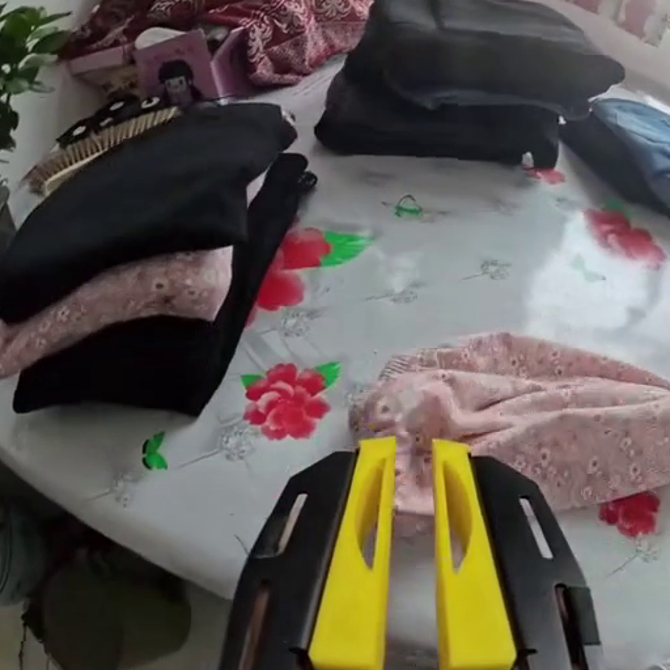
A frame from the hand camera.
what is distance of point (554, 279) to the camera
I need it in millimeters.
Looks like 361 millimeters.

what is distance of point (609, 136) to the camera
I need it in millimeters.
Looks like 459 millimeters.

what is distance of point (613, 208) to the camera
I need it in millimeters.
Looks like 448 millimeters.

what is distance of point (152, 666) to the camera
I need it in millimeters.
Looks like 721 millimeters.

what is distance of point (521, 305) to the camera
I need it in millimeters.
Looks like 342 millimeters.

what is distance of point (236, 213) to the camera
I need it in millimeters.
Looks like 218 millimeters.

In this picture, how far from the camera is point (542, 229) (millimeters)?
413 millimeters, roughly.

